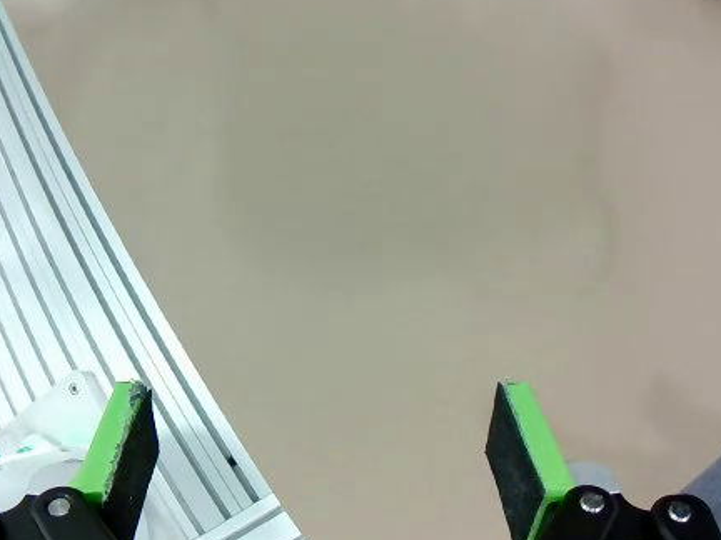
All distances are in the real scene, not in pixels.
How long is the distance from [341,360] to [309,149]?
0.395 feet

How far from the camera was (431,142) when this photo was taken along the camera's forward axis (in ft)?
1.069

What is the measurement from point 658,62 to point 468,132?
123mm

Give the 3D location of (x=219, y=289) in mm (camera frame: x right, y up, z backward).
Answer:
(-80, -11, -339)

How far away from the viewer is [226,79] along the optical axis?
1.165 feet

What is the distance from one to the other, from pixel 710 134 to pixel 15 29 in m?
0.498

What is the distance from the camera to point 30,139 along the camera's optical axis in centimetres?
55.8

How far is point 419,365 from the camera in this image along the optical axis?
0.313m

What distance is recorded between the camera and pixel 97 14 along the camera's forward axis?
1.260 feet

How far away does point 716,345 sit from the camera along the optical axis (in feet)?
0.932

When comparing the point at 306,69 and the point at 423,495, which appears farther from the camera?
the point at 306,69

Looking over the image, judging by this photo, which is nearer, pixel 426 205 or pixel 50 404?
pixel 426 205

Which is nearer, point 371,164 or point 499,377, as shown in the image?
point 499,377

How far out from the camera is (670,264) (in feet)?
0.965

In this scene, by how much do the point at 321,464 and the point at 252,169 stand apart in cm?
17.2

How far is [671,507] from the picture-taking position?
87 millimetres

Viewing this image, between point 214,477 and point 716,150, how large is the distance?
0.444 m

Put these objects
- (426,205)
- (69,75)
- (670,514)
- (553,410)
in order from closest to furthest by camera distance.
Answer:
1. (670,514)
2. (553,410)
3. (426,205)
4. (69,75)

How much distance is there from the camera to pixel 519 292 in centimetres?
30.8

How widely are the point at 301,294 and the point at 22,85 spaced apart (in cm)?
46.8

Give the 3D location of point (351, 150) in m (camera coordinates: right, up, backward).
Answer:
(-0.005, 0.067, -0.334)

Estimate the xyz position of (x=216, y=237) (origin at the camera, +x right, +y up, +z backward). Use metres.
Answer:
(-0.083, 0.019, -0.343)

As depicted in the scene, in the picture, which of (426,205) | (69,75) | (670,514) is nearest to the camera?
(670,514)
